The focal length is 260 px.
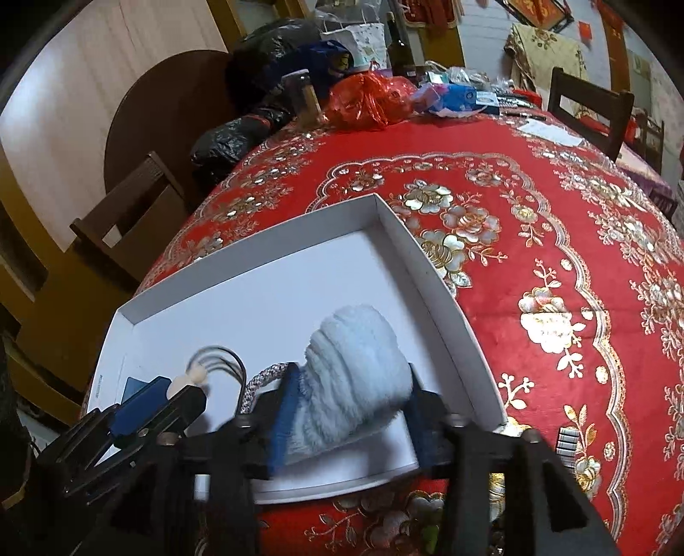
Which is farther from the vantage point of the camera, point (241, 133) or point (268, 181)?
point (241, 133)

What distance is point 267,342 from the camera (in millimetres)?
192

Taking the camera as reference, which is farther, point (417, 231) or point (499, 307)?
point (417, 231)

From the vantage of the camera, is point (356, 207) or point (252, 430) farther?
point (356, 207)

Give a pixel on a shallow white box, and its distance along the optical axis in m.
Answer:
(432, 274), 0.154 m

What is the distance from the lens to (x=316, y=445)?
10.1 cm

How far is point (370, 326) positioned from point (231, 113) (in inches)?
55.34

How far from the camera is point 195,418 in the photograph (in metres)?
0.124

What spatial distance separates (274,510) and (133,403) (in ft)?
0.365

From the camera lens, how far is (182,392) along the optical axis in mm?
123

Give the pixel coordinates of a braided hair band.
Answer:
(263, 379)

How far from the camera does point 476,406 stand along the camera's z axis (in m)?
0.118

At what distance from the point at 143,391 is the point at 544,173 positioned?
48.3 centimetres

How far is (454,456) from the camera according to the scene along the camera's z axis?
2.56 inches

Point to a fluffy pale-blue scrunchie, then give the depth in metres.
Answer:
(355, 377), 0.099 metres

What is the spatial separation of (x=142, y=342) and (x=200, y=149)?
0.675m

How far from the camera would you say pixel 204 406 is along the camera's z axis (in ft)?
0.440

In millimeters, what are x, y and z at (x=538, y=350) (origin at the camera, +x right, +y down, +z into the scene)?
(124, 29, 134)

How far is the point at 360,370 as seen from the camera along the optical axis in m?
0.099

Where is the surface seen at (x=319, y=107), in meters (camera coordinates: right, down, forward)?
(-0.067, -0.522, 0.558)
